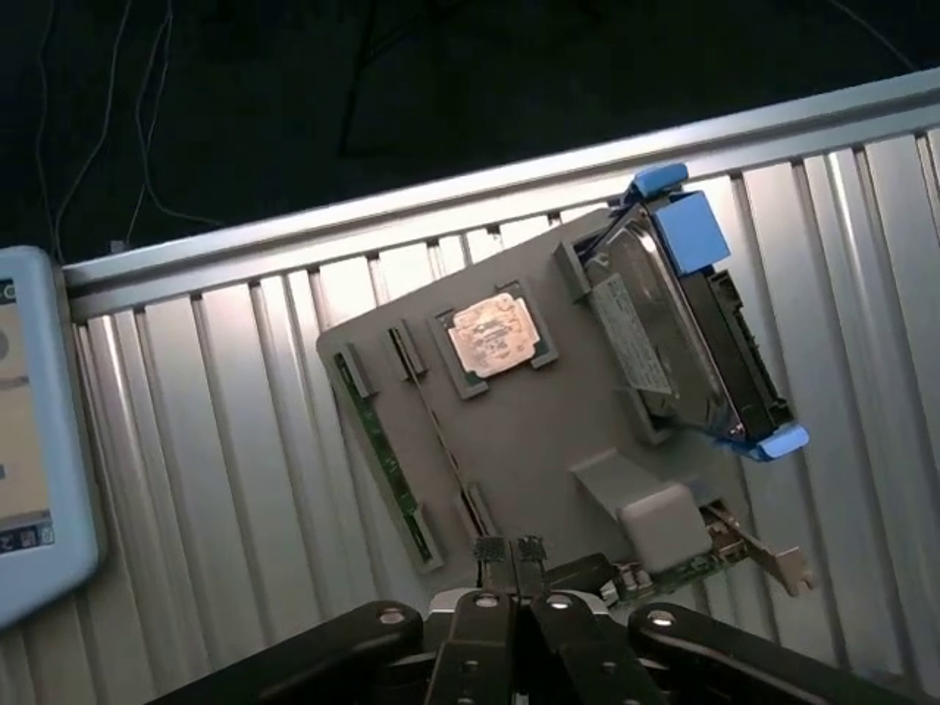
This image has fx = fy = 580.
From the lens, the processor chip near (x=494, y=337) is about 35.0 centimeters away.
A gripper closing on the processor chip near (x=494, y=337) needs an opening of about 5.0 centimeters.
